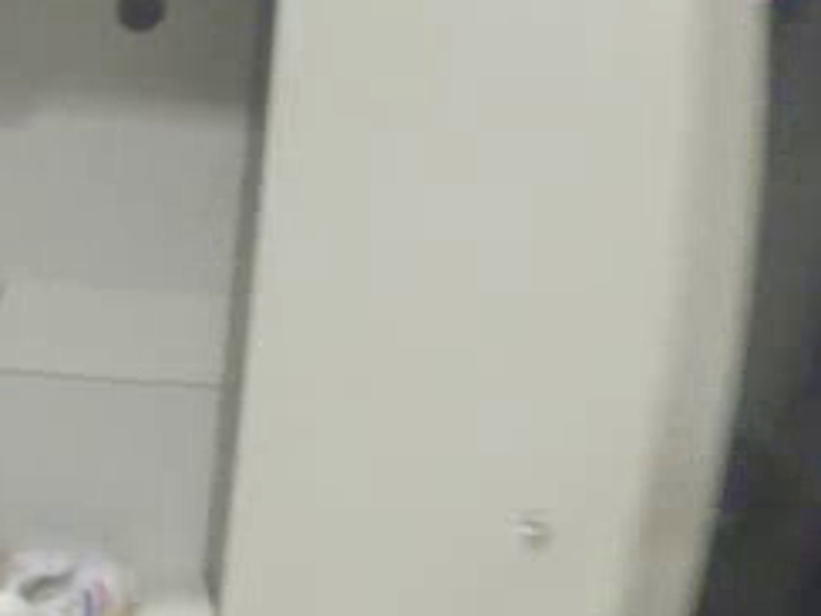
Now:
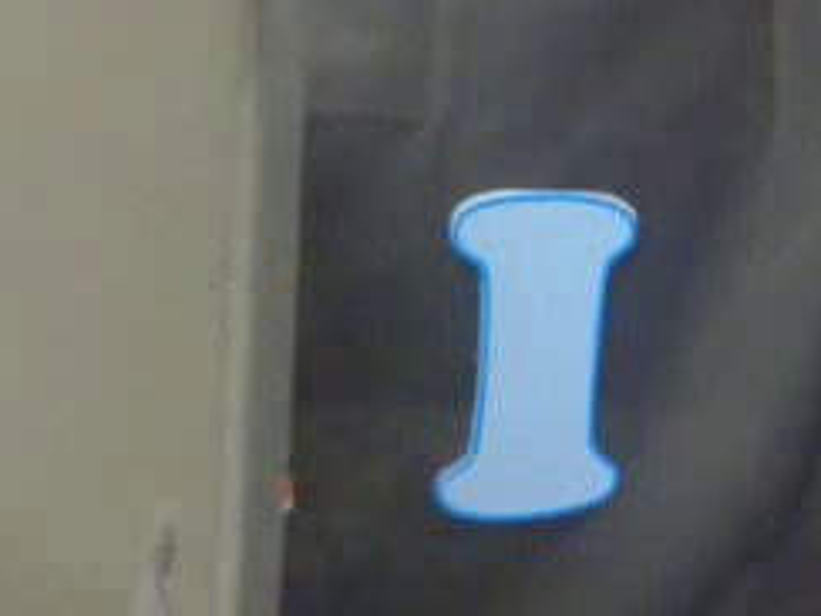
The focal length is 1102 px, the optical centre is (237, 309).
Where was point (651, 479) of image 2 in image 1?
hidden
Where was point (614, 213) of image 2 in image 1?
hidden
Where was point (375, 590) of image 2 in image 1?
hidden
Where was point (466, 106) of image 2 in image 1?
hidden
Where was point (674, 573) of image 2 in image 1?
hidden
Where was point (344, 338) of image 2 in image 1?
hidden
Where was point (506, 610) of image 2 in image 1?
hidden
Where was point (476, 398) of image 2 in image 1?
hidden
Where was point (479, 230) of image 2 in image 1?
hidden
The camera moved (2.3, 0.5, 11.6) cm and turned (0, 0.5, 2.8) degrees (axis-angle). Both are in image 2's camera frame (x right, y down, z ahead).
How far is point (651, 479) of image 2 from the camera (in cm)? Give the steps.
In image 1: hidden, so can't triangulate
Depth: about 89.5 cm
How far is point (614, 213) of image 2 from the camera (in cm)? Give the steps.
In image 1: hidden, so can't triangulate
Depth: about 85.5 cm
